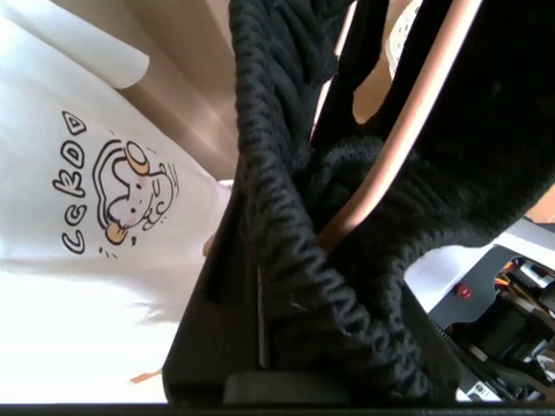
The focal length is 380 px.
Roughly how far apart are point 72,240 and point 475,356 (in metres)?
0.944

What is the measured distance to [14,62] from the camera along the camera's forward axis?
37.3 centimetres

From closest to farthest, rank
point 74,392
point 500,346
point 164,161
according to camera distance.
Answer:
point 74,392
point 164,161
point 500,346

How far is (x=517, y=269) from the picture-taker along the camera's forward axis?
100.1 cm

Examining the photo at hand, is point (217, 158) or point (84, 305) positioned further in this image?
point (217, 158)

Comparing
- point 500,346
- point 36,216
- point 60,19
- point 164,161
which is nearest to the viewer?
point 36,216

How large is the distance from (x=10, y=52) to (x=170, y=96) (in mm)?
370

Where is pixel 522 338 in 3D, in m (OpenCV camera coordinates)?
(0.585, 0.312, 0.921)

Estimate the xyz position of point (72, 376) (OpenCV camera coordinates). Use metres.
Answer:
(-0.171, 0.140, 0.302)

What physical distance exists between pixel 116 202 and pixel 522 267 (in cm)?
99.5

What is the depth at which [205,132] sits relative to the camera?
36.10 inches

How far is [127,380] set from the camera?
0.356 metres

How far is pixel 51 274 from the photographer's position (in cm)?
35.0

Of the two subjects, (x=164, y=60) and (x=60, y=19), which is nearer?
(x=60, y=19)

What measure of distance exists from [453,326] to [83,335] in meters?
0.893

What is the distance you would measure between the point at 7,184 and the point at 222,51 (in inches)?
21.28

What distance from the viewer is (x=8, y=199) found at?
0.328 meters

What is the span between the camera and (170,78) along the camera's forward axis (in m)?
0.741

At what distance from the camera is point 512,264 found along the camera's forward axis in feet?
3.210

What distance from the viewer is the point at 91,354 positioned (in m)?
0.333

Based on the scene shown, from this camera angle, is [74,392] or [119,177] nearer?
[74,392]

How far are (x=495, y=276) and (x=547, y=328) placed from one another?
0.504 ft

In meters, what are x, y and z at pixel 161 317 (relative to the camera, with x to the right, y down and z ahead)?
(-0.146, 0.137, 0.464)
